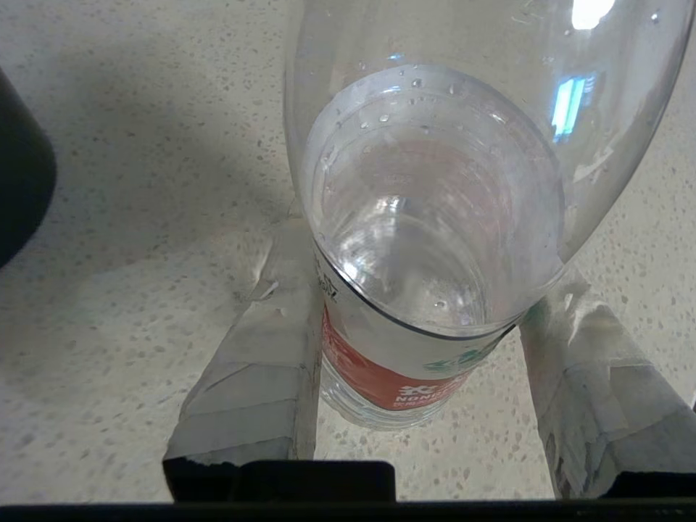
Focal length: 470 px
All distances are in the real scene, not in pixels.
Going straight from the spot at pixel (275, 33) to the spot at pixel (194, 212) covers 132 millimeters.
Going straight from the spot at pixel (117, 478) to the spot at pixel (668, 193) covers 292 millimeters.
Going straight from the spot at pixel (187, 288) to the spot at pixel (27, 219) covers 69 millimeters.
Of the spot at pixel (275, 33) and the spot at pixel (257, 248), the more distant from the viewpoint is the spot at pixel (275, 33).
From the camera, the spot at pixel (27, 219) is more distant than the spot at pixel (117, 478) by 37 millimeters.
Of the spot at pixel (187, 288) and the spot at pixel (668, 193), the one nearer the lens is the spot at pixel (187, 288).
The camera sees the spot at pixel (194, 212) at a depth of 209 millimeters.
